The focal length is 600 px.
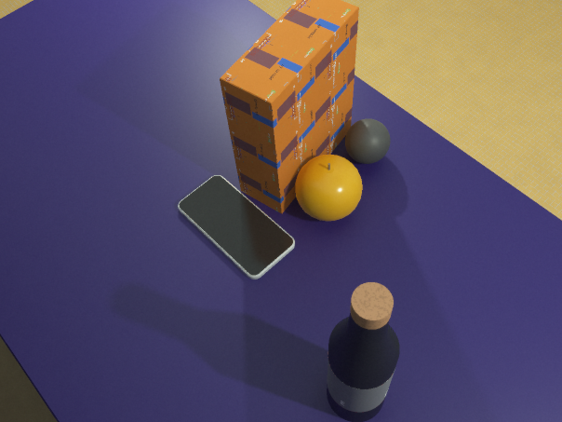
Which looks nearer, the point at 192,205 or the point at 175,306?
the point at 175,306

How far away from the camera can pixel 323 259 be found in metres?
0.71

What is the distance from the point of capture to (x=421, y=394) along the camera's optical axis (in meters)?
0.62

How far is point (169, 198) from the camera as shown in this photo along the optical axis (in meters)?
0.77

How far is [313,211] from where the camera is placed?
2.317ft

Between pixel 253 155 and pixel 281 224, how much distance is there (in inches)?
4.13

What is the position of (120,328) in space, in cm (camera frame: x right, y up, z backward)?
(-18.3, -13.4, -68.0)

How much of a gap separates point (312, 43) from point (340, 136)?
0.19 meters

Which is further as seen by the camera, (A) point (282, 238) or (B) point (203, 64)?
(B) point (203, 64)

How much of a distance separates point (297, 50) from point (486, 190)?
30.5cm

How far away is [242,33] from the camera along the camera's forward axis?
93.7cm

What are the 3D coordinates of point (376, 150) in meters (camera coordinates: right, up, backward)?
(0.117, 0.074, -0.748)

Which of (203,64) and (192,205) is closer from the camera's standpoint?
(192,205)

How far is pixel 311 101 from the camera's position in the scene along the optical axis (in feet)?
2.18

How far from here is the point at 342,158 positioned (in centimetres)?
71.2

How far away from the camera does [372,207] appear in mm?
751

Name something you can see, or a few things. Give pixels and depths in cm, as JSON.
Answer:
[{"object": "box", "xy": [291, 95], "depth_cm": 61.6}, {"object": "ball", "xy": [367, 141], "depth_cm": 74.3}, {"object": "phone", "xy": [236, 226], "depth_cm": 73.6}, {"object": "bottle", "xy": [362, 355], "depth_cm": 47.6}]

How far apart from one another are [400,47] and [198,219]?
135.0 cm
